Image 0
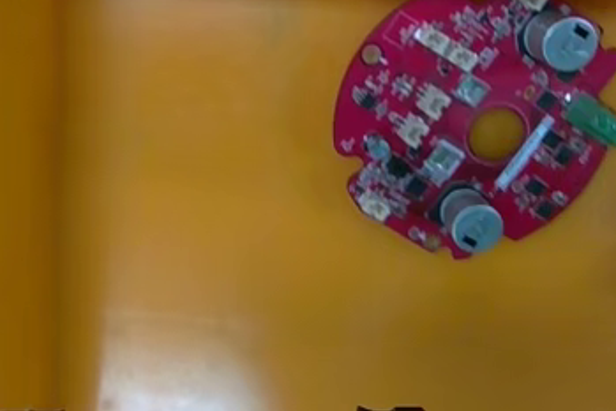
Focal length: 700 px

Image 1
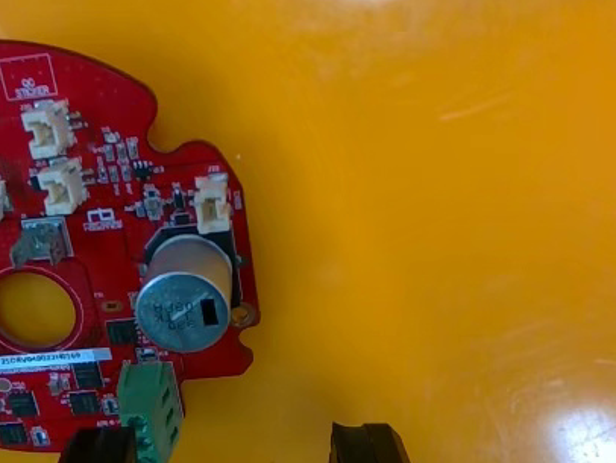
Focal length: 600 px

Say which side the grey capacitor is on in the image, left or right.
Left
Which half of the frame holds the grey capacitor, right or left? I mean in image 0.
Right
